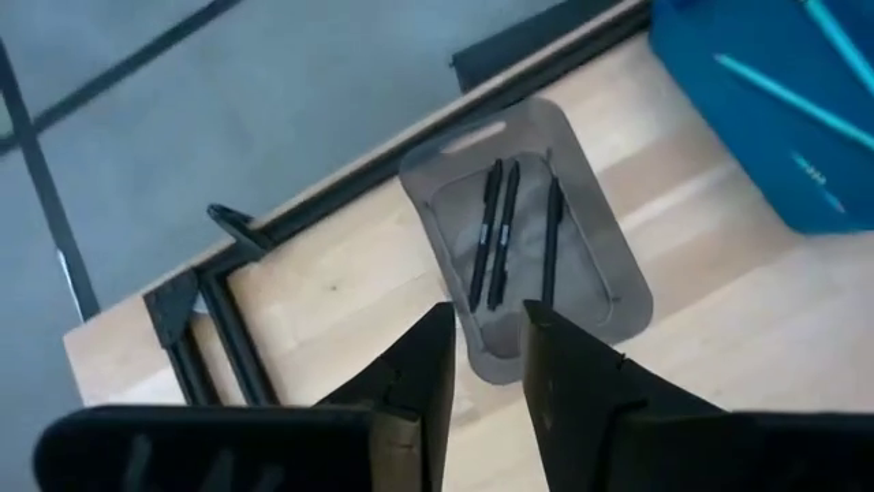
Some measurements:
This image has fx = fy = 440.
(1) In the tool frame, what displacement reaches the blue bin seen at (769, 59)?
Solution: right: 23.3 cm, then up: 7.8 cm, then forward: 25.9 cm
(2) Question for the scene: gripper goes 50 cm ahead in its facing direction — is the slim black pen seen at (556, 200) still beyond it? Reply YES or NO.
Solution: NO
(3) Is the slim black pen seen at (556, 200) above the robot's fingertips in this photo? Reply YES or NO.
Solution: YES
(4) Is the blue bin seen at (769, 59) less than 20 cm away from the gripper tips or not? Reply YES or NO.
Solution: NO
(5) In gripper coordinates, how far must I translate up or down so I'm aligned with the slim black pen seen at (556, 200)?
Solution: down: 4.1 cm
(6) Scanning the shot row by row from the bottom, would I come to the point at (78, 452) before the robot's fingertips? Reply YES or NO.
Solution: YES
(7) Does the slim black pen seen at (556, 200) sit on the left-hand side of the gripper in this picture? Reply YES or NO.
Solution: NO
